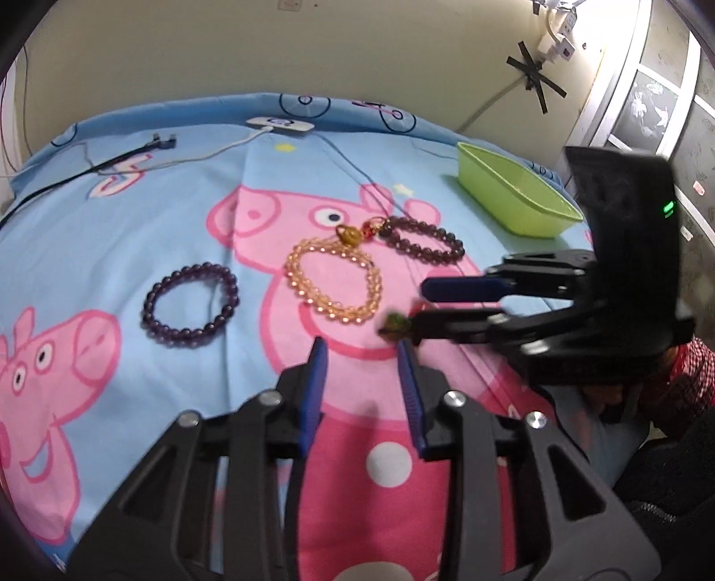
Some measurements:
What distance is the green tray @ 513,196 from the camera at (inches)? A rough figure will do. Return JSON.
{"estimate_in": 10}
Length of the straight line joining the green tray @ 513,196 and the white charger puck @ 279,125 (inches)? A rough figure will do. Return JSON.
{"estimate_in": 13}
Tell me which of the white charger puck @ 279,125 and the point at 519,146 is more distant from the lens. Return JSON.
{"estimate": "point at 519,146"}
